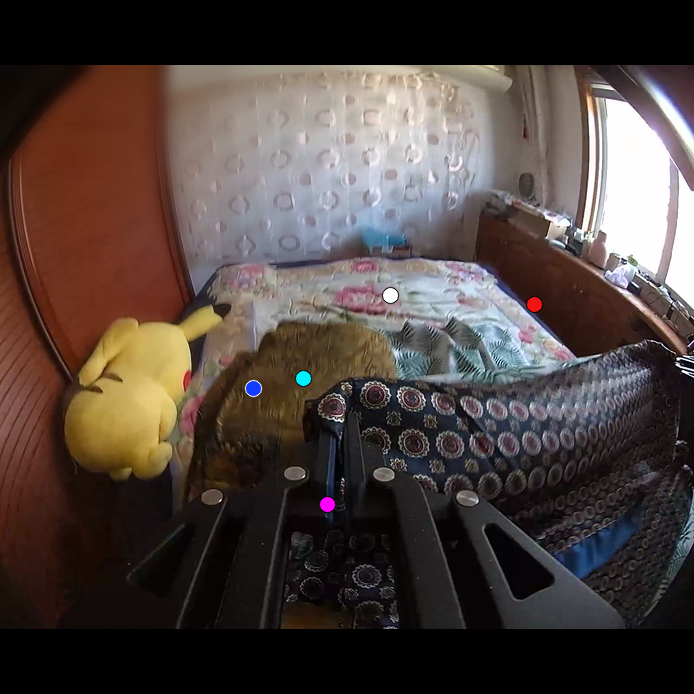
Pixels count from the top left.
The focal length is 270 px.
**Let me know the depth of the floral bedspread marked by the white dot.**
approx. 1023 millimeters

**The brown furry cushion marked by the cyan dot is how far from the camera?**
approx. 207 millimeters

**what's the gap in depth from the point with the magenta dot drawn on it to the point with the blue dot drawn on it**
approx. 134 millimeters

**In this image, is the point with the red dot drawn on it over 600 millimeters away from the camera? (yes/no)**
yes

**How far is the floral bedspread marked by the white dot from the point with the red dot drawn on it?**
approx. 1133 millimeters

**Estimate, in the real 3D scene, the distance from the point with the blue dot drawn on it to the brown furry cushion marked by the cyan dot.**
approx. 41 millimeters

